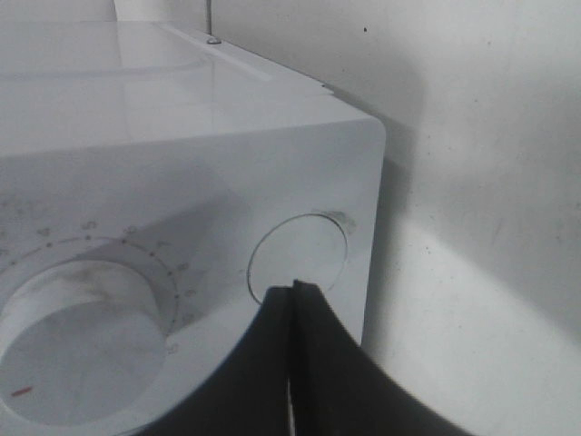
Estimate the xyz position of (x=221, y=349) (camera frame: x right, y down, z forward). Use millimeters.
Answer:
(-21, 46, 141)

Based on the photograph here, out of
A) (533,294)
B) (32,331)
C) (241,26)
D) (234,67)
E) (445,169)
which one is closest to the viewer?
(32,331)

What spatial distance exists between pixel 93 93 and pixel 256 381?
0.109 m

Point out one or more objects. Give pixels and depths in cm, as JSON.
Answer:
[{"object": "scale", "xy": [137, 238], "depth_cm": 11.5}]

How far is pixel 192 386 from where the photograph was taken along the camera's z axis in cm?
14.2

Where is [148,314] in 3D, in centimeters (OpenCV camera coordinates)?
(-3.3, 2.7, 10.8)

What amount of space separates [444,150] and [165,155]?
0.272 ft

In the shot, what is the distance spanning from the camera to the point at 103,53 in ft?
0.687

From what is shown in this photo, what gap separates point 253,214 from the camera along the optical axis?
0.418ft

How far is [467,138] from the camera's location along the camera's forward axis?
0.130m

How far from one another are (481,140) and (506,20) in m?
0.031

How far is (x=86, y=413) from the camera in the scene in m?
0.110

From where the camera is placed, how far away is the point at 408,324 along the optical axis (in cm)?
16.9

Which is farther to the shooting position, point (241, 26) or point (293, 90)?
point (241, 26)

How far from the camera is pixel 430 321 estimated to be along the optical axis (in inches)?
6.18

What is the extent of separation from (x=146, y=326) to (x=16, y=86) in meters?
0.092

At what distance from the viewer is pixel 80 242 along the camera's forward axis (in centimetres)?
11.0
